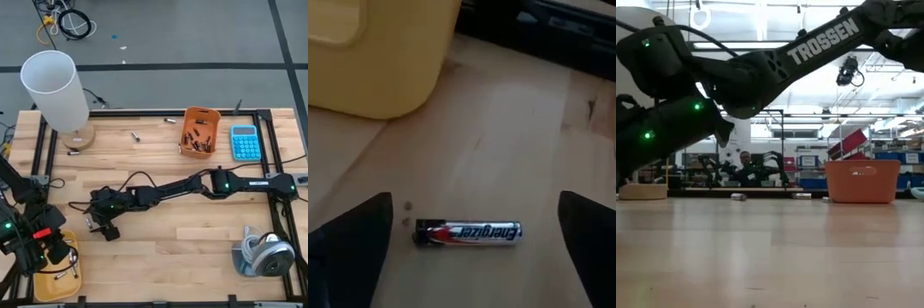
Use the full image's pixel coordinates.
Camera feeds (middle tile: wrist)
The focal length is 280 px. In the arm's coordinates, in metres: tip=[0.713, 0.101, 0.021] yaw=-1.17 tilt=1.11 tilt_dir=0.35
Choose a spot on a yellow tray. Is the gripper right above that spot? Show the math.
Yellow tray: pixel (338, 59)
Going straight down, the gripper lands at: (464, 218)
Offset right in the picture ≈ -0.058 m
Offset up in the picture ≈ 0.051 m
Picture right, in the arm's axes = (cos(yaw), sin(yaw)) = (cos(-1.17), sin(-1.17)) = (0.390, -0.921)
Picture up, in the arm's axes = (-sin(yaw), cos(yaw)) = (0.921, 0.390)
Move = offset right · picture right + offset up · picture up = -0.058 · (0.390, -0.921) + 0.051 · (0.921, 0.390) = (0.024, 0.073) m
Goal = tip + move = (0.713, 0.101) + (0.024, 0.073) = (0.737, 0.174) m
Length of the move = √(0.024² + 0.073²) = 0.077 m
Lined up (within 0.02 m)? 0.077 ≥ 0.02, so no
